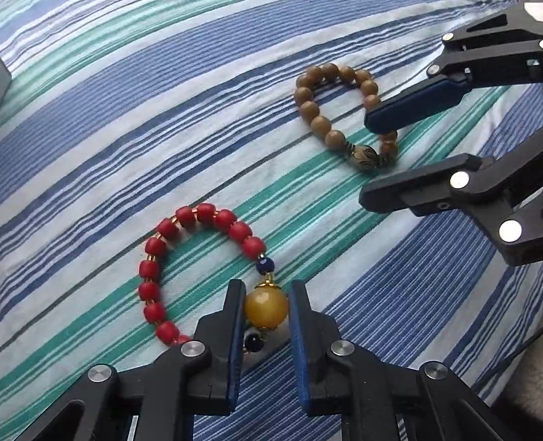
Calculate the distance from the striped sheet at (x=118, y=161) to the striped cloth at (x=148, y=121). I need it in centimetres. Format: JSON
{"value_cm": 3.0}
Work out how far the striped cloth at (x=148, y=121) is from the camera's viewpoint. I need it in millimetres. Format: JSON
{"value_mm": 161}
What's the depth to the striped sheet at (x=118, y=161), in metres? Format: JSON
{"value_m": 0.151}
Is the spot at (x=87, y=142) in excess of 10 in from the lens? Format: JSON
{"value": false}
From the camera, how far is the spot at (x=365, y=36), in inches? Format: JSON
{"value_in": 8.2}
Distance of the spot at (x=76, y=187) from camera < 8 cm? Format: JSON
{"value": false}
